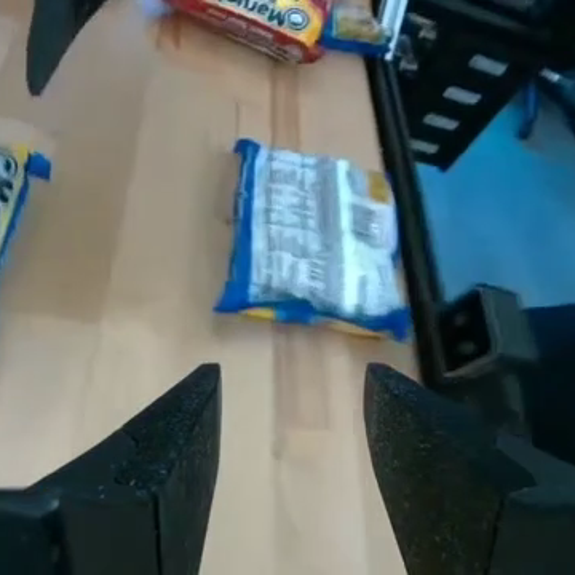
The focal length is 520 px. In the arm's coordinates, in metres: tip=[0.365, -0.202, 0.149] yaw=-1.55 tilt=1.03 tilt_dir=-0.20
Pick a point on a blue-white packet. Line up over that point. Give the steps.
Blue-white packet: at (310, 241)
Going straight down, the gripper lands at: (154, 533)
Error right in the image ≈ 0.068 m
Error up in the image ≈ 0.153 m
Image right, in the arm's axes = (cos(yaw), sin(yaw)) = (cos(-1.55), sin(-1.55)) = (0.021, -1.000)
Image up, in the arm's axes = (-sin(yaw), cos(yaw)) = (1.000, 0.021)
Move = error right × image right + error up × image up = 0.068 × (0.021, -1.000) + 0.153 × (1.000, 0.021) = (0.154, -0.065) m
Target = tip + move = (0.365, -0.202) + (0.154, -0.065) = (0.519, -0.267) m
Length of the move = √(0.154² + (-0.065)²) = 0.167 m
Lined up already (within 0.02 m)? 0.167 ≥ 0.02, so no
